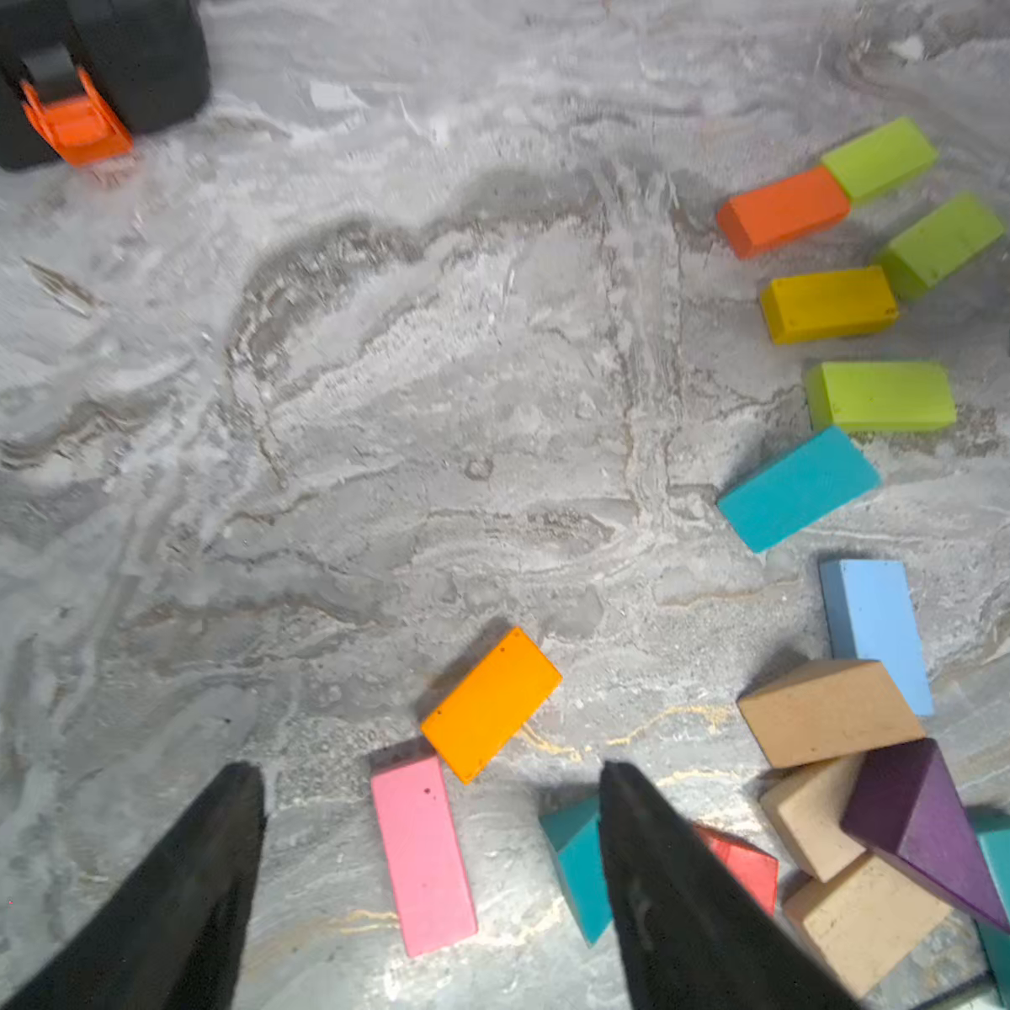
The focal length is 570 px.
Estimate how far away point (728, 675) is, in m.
0.252
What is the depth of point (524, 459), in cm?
27.9
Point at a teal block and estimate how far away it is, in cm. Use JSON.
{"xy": [822, 475], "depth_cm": 24.6}
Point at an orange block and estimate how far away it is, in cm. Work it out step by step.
Pixel: (800, 204)
Edges: (725, 233), (842, 188)
Size in the image = √((842 − 725)² + (233 − 188)²) = 125 px
Physical size ≈ 6.5 cm
Depth = focal length × physical size ÷ size in the image = 570 × 6.5 ÷ 125 = 29.6 cm
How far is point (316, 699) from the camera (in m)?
0.250
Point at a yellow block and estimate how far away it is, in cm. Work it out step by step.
Pixel: (502, 692)
Edges: (441, 757), (541, 652)
Size in the image = √((541 − 441)² + (757 − 652)²) = 145 px
Physical size ≈ 5.8 cm
Depth = focal length × physical size ÷ size in the image = 570 × 5.8 ÷ 145 = 22.8 cm
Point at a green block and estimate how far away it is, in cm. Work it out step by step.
Pixel: (934, 247)
Edges: (888, 282), (986, 207)
Size in the image = √((986 − 888)² + (282 − 207)²) = 123 px
Physical size ≈ 6.4 cm
Depth = focal length × physical size ÷ size in the image = 570 × 6.4 ÷ 123 = 29.7 cm
